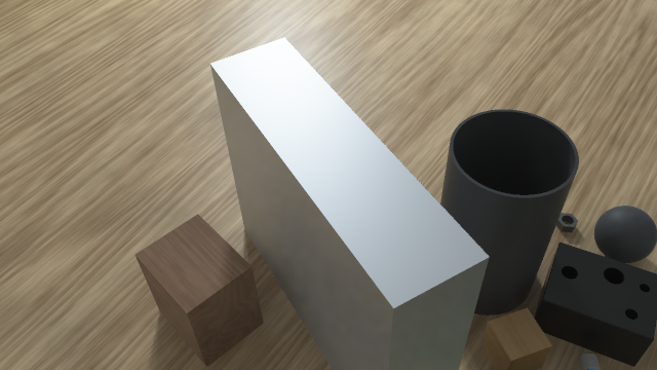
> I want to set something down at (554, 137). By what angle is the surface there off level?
90°
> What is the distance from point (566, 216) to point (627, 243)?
5.6 cm
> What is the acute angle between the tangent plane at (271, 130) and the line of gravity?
90°
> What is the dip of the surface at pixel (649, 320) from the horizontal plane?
0°
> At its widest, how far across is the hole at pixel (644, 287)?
0.6 cm
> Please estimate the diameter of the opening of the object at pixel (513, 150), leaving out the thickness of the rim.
6.7 cm
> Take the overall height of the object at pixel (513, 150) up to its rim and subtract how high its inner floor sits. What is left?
11.6 cm
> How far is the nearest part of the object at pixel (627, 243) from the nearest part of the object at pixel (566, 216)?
1.5 cm
